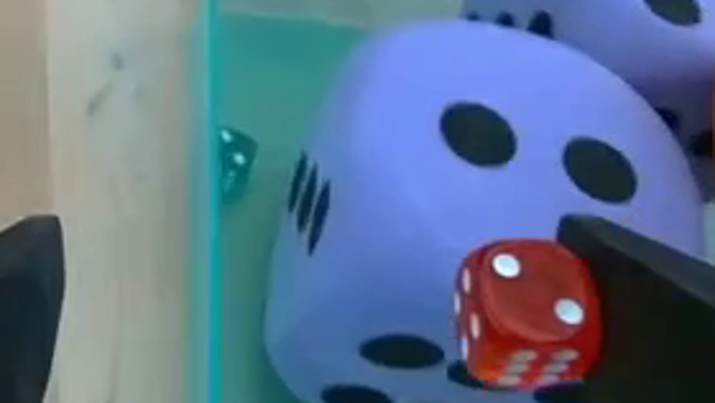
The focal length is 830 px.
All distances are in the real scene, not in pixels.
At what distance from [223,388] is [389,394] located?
4.6 centimetres

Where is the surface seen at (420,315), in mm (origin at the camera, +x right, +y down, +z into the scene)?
(11, 21, 167)

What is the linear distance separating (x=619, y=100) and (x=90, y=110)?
5.90 inches

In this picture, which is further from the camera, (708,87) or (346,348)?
(708,87)

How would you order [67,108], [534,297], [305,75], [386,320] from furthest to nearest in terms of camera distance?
[305,75] → [67,108] → [386,320] → [534,297]

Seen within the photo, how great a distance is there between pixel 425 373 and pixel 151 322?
0.078 meters

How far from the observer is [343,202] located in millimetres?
171

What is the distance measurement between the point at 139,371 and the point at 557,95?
123 millimetres

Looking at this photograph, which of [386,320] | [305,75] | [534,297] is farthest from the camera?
[305,75]

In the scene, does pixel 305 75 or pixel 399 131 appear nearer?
pixel 399 131

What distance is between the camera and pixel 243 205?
248mm

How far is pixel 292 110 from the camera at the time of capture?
274mm

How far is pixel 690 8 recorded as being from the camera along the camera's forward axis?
0.227 m

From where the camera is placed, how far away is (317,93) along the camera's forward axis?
28.2 cm

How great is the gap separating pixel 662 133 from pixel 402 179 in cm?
6.7

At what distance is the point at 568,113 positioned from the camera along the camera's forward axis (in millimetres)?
191

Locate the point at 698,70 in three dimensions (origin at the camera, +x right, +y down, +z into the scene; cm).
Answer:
(8.4, -3.4, 22.1)

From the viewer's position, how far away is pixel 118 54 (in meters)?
0.264

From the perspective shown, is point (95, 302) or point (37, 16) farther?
point (37, 16)

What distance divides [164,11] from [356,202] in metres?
0.145

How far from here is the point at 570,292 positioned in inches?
4.05

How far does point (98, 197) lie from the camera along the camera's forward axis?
0.235 m

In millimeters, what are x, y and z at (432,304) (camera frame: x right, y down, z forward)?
(13, 19, 165)
